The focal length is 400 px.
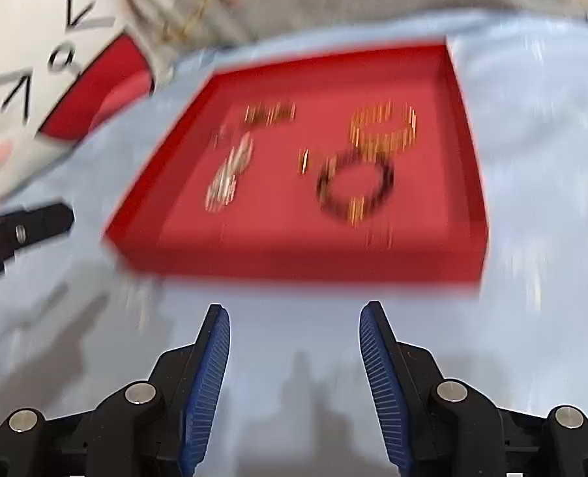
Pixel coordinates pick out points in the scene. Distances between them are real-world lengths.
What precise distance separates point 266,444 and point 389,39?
1.366 feet

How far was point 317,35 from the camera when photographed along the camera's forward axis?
0.470 meters

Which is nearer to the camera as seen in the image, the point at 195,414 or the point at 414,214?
the point at 195,414

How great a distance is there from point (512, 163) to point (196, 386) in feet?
0.917

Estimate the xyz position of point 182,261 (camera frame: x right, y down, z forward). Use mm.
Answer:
(-71, 15, 252)

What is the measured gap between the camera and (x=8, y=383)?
24.1cm

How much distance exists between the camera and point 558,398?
0.517 feet

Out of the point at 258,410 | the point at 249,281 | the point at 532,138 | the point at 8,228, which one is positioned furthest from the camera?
the point at 532,138

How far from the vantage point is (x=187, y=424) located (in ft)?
0.230

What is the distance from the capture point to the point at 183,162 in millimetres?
350

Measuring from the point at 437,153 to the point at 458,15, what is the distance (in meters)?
0.216

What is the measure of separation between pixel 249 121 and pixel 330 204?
155 millimetres

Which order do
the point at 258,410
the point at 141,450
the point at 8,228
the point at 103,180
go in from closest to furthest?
the point at 141,450 → the point at 8,228 → the point at 258,410 → the point at 103,180

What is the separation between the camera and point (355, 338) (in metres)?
0.216

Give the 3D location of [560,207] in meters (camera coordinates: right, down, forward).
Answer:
(0.183, -0.019, 0.232)

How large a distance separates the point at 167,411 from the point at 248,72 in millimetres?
386

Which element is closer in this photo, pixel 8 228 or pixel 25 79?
pixel 8 228

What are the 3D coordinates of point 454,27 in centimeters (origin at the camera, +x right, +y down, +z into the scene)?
(18.0, -23.3, 37.8)

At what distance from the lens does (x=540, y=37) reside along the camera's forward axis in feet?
1.060

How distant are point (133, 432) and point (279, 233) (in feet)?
0.738

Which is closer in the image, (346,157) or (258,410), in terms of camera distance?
(258,410)

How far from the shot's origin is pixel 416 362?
0.091 meters

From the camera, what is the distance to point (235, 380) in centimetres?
21.5
